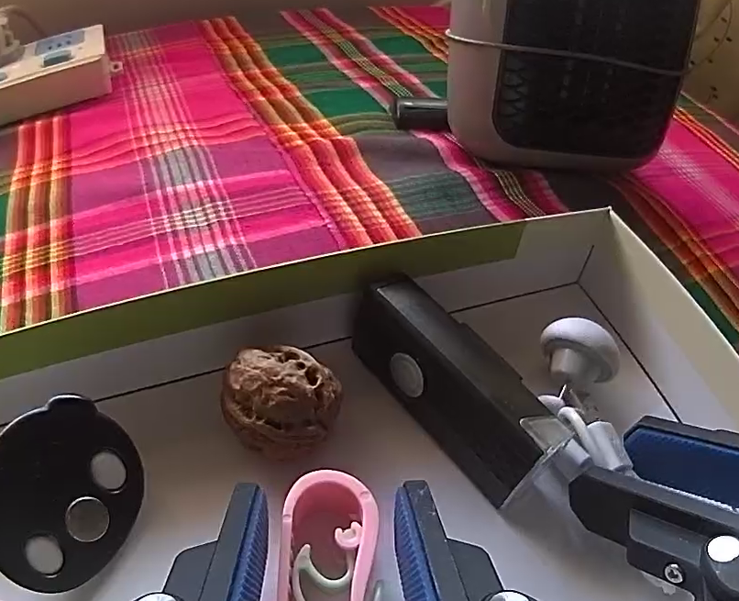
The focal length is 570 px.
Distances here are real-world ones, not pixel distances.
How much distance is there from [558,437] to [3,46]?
366 mm

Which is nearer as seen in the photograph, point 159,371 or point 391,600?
point 391,600

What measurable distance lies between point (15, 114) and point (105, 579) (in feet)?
0.905

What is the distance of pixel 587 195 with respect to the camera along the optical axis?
9.99 inches

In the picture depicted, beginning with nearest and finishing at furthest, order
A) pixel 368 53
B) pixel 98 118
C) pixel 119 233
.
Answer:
pixel 119 233 → pixel 98 118 → pixel 368 53

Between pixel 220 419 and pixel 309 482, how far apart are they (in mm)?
41

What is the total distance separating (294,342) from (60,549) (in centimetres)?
8.8

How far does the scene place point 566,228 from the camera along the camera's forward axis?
18.0 cm

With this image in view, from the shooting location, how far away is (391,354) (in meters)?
0.153

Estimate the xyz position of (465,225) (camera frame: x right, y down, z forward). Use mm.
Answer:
(39, -31, 226)

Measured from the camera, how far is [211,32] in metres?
0.373

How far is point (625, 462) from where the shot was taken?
0.447 ft

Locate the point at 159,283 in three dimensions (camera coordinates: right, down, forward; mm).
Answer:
(-73, -7, 187)

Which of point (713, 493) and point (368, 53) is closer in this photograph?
point (713, 493)

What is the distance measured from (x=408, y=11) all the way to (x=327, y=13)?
0.073 metres

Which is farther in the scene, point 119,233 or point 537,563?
point 119,233

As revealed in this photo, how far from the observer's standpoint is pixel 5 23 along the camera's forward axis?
0.273 metres

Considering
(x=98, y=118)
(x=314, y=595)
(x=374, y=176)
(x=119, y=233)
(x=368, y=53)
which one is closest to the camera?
(x=314, y=595)

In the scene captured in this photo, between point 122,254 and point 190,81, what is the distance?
0.531 ft

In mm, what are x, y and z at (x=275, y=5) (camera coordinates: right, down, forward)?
(-75, -253, 433)

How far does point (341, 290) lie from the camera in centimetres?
15.9

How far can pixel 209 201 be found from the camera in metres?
0.223

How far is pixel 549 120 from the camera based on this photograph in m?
0.236
